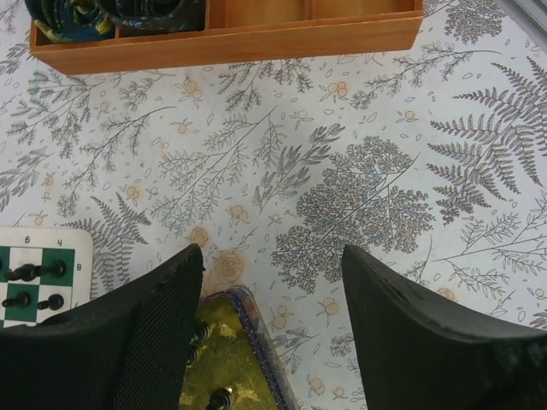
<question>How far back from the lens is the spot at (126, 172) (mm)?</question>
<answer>365 mm</answer>
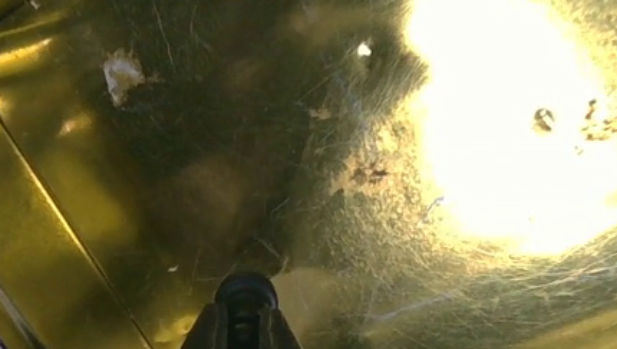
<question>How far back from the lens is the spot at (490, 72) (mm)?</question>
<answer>149 mm</answer>
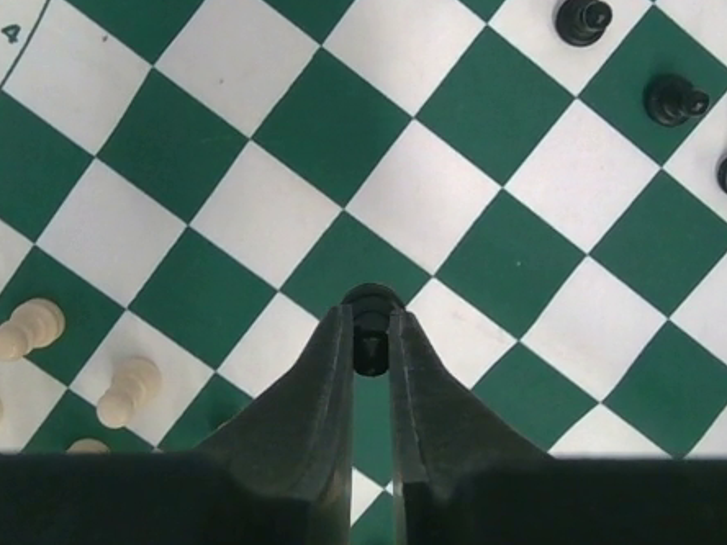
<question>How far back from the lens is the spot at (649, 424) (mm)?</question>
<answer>248 mm</answer>
